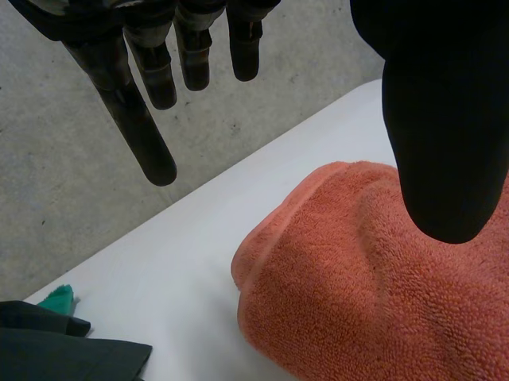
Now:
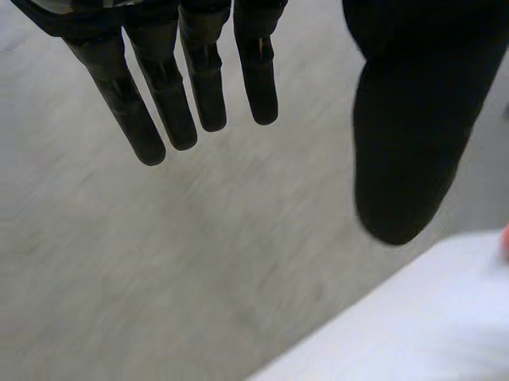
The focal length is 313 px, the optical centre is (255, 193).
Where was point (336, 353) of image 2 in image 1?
[243, 178]
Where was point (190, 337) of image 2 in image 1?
[100, 172]
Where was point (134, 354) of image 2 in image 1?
[39, 188]
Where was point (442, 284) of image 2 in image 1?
[347, 117]
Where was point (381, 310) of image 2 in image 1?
[290, 143]
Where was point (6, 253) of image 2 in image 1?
out of view
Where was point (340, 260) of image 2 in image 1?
[257, 100]
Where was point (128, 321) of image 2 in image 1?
[25, 157]
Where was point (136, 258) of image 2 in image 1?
[18, 88]
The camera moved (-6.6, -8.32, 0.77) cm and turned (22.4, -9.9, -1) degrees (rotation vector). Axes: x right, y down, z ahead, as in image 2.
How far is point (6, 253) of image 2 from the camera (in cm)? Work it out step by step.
Same point in image 1: out of view, so can't triangulate
Depth ≈ 51.8 cm
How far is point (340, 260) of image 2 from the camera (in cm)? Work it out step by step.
Same point in image 1: (257, 100)
Lens distortion: small
Without the rotation = (257, 100) rotated by (-22.4, 9.9, 1) degrees = (312, 225)
Disparity in y = 225 - 260 = -35 px
Pixels from centre = 225 - 193 = 32 px
Depth = (focal length · move down - pixels from centre · move ahead) / disparity = (313 · (-8.32) - 32 · 0.77) / (-35) = (-2604.16 - 24.64) / (-35) = -2628.8 / (-35) = 75.1 cm
